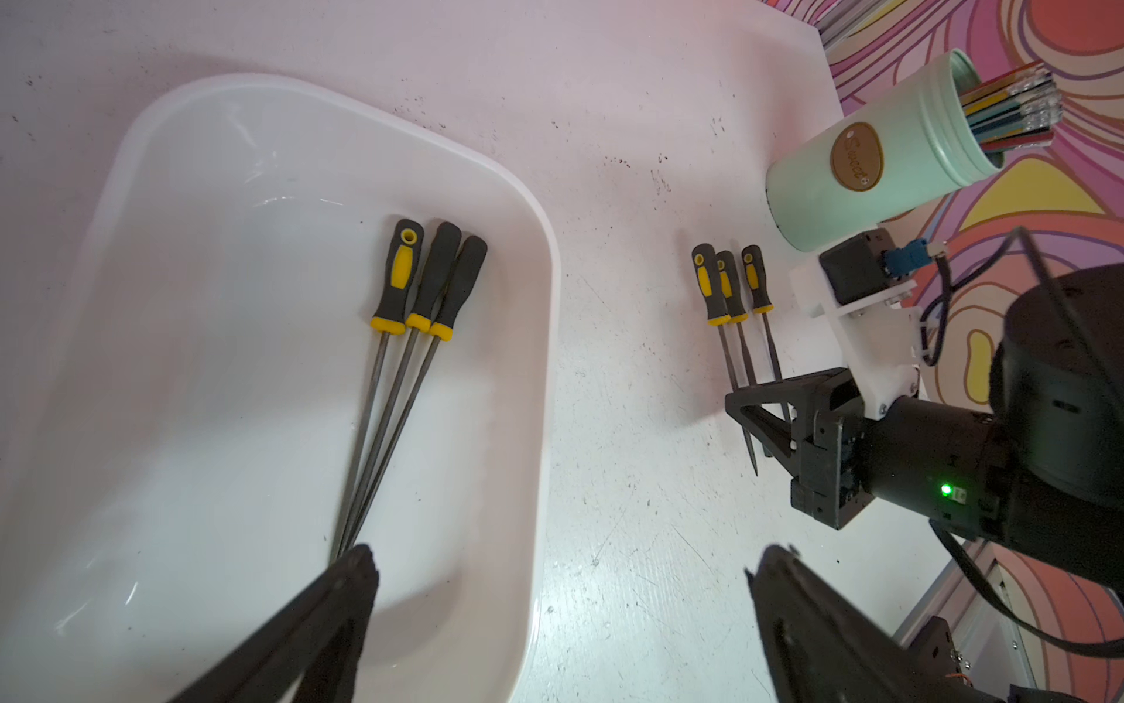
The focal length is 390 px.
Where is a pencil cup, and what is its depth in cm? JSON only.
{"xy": [899, 154], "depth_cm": 33.4}
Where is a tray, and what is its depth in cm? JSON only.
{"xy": [177, 457], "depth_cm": 16.9}
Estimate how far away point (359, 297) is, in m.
0.214
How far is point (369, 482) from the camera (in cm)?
20.2
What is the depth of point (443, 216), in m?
0.231
